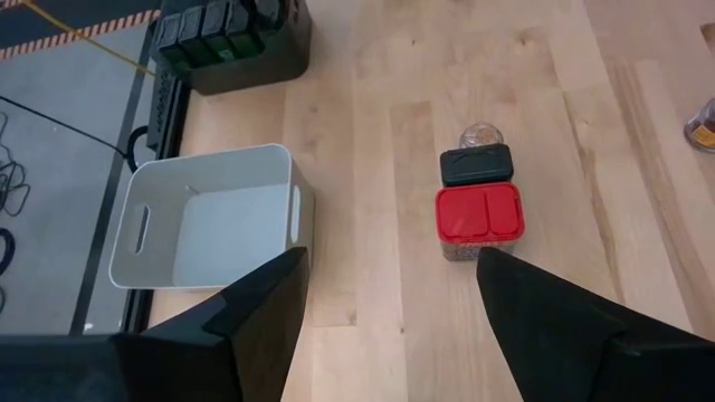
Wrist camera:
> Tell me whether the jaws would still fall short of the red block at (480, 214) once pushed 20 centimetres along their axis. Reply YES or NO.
NO
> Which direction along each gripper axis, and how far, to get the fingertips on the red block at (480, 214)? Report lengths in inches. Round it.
Right by 3 inches / down by 2 inches / forward by 7 inches
